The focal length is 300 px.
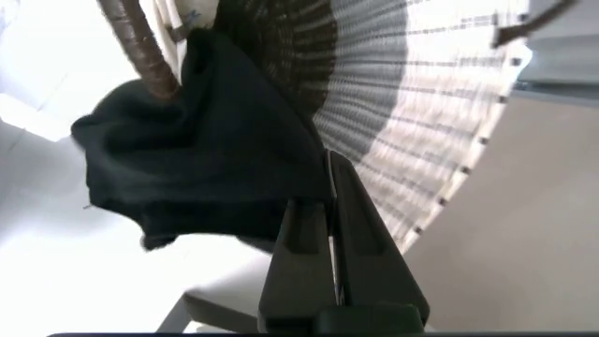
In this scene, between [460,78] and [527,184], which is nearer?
[460,78]

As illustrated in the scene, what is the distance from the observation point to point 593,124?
0.823m

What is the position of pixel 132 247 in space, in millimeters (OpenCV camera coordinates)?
(-347, 164, 631)

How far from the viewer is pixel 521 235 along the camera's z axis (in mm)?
826

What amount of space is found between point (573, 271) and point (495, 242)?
17.1 cm

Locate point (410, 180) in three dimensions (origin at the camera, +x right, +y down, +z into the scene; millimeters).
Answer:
(132, 13, 352)

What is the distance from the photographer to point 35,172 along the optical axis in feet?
1.685

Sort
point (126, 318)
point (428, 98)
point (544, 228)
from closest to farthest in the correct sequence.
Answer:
point (428, 98) < point (126, 318) < point (544, 228)

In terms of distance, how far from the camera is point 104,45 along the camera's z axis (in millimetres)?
514

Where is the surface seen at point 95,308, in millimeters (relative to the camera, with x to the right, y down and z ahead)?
(-422, 291, 625)

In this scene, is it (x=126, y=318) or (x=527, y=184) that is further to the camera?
(x=527, y=184)

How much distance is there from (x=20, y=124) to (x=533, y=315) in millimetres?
1159

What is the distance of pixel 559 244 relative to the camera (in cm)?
76.7

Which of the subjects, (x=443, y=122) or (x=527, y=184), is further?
(x=527, y=184)

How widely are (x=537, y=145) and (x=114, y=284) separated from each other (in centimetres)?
117.5

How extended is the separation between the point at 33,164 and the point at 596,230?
1.219 m

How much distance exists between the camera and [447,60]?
356 mm

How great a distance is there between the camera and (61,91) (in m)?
0.502

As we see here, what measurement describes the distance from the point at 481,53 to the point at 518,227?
0.725 m

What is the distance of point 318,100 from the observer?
0.559 meters

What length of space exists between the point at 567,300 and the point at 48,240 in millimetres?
1136

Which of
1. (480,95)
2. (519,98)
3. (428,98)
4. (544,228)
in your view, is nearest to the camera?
(480,95)

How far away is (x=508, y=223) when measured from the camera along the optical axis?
856 mm
